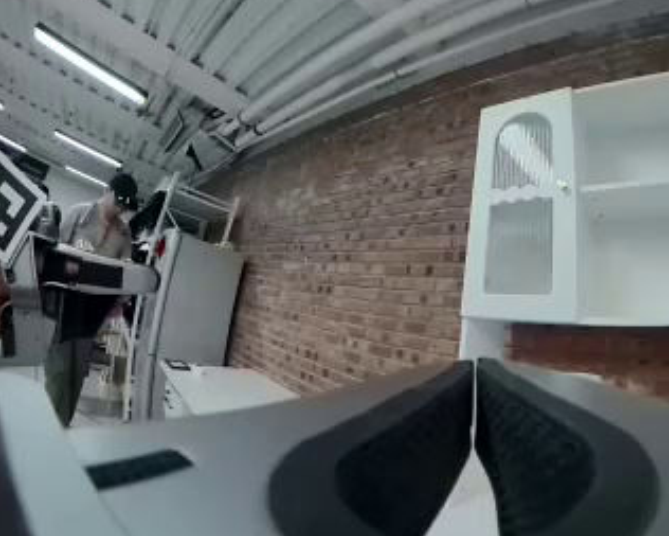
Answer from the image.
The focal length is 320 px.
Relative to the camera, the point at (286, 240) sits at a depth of 91.8 in.
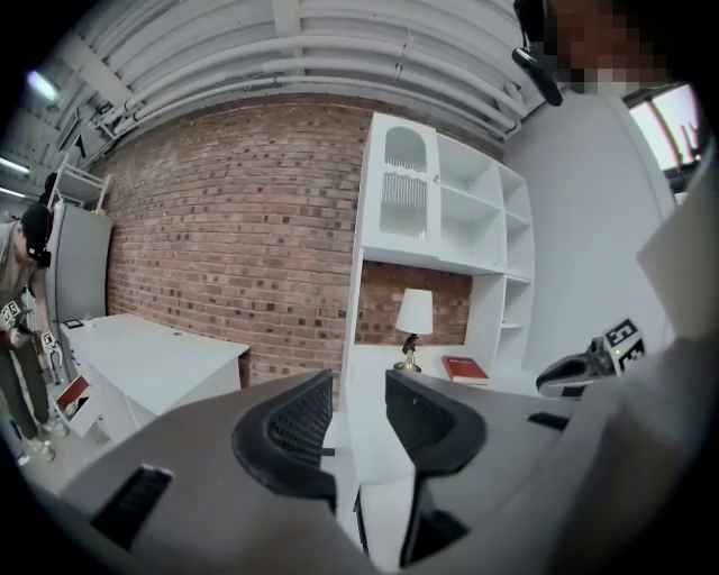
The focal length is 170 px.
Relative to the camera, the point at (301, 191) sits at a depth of 33.2 in.
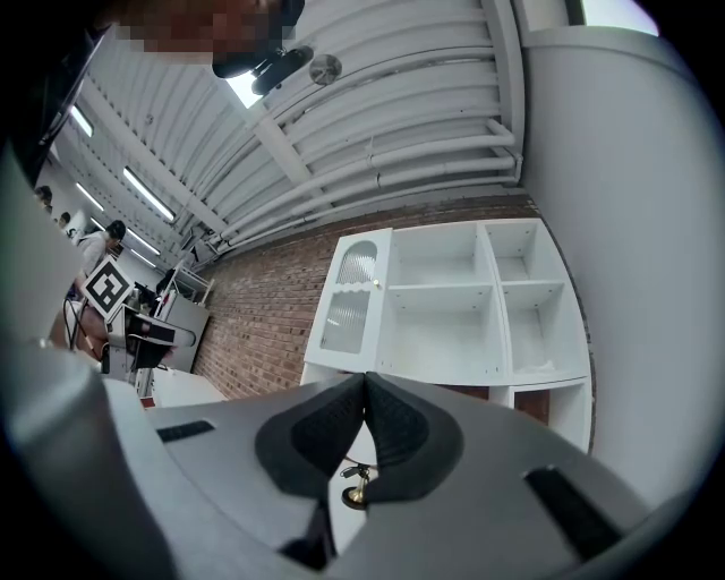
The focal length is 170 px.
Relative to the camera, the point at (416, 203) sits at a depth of 52.9 in.
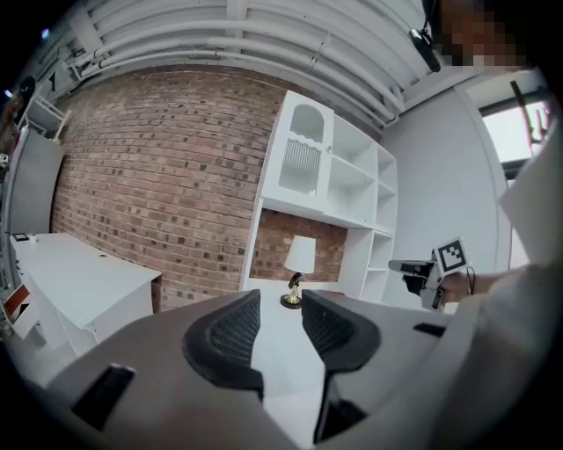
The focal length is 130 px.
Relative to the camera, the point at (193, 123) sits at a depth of 27.6 in.
